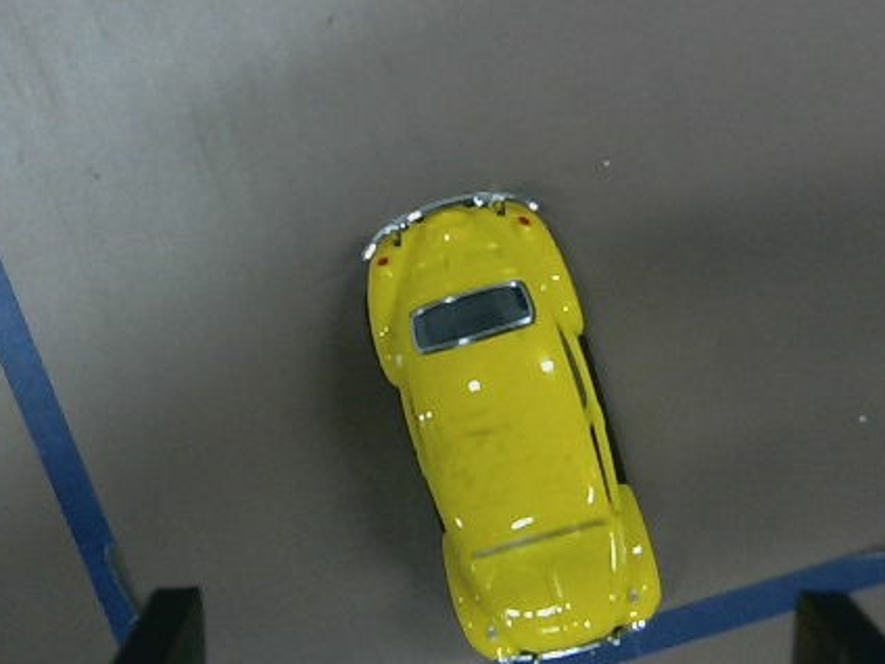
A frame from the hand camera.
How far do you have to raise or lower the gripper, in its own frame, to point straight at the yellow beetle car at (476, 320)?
You'd move 1.6 inches up.
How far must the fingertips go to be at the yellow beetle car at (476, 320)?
It's 2.4 inches.
